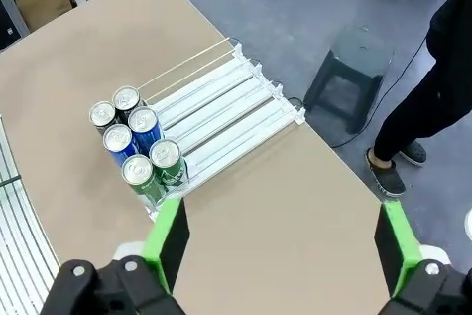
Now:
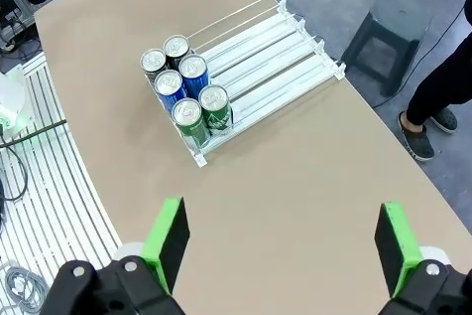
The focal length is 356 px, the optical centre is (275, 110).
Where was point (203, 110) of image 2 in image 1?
[155, 167]
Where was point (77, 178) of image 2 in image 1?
[37, 235]
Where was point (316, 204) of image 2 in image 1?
[281, 257]
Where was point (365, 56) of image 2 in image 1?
[328, 94]
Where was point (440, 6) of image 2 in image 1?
[403, 38]
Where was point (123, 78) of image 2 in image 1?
[76, 132]
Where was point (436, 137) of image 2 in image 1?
[406, 171]
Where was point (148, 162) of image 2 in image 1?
[104, 220]
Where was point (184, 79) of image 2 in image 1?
[134, 134]
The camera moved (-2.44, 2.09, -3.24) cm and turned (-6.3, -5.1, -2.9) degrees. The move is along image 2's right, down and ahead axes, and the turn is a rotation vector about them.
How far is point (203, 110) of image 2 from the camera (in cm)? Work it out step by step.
Match in image 1: (155, 167)
Lens distortion: too large to triangulate
Depth by eye ≈ 62.1 cm
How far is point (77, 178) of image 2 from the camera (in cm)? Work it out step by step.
Match in image 1: (37, 235)
Lens distortion: too large to triangulate
Depth by eye ≈ 80.8 cm
